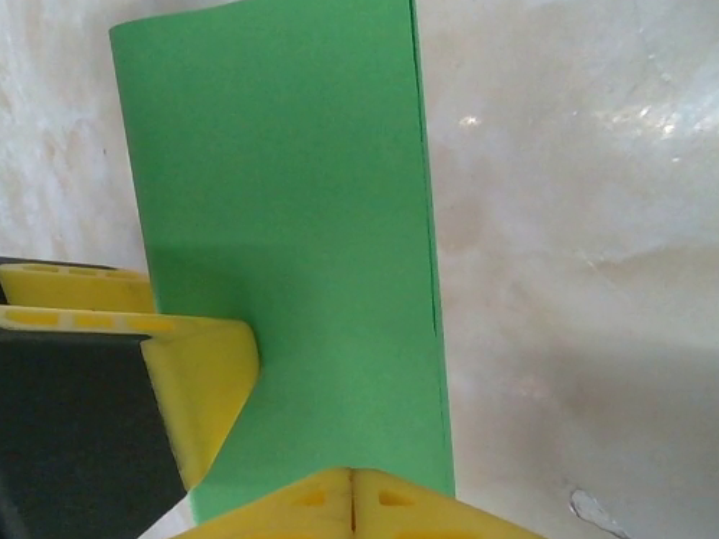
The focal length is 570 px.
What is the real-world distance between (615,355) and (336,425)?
75 millimetres

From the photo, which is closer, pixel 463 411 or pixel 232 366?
pixel 463 411

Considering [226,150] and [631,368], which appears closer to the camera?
[631,368]

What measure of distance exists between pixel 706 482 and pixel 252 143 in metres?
0.11

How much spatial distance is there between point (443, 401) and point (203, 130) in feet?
0.29

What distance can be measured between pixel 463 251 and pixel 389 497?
47mm

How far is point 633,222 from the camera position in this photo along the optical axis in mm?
83

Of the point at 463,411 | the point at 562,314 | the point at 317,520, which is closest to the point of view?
the point at 317,520

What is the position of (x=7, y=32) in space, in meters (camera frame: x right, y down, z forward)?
(-0.161, -0.109, 0.256)

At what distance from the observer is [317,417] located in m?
0.15

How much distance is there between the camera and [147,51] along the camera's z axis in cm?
15.3

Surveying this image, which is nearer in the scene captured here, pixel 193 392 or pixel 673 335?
pixel 673 335

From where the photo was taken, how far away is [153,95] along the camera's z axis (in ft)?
0.51

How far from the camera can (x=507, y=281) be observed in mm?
101

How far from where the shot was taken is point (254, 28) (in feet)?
0.43

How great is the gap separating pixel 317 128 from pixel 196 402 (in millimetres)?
65

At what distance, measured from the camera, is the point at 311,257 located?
0.438ft

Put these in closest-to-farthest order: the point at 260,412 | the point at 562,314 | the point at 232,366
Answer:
the point at 562,314 → the point at 232,366 → the point at 260,412

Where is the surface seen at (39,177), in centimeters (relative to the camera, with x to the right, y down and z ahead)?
(-15.7, -4.5, 27.4)

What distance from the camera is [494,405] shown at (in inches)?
4.30

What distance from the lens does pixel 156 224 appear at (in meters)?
0.16

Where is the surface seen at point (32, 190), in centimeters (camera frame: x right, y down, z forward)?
(-16.8, -4.0, 28.7)
